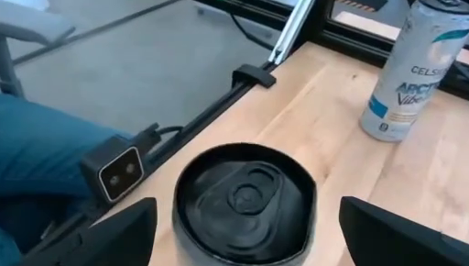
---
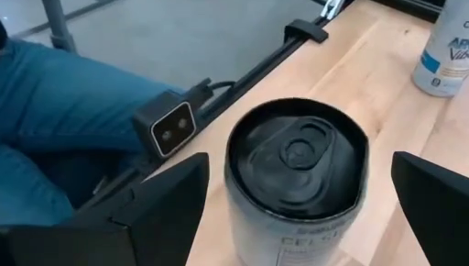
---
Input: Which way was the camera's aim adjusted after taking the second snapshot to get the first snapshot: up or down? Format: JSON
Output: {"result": "up"}
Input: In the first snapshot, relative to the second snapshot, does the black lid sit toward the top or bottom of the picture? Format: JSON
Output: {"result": "bottom"}
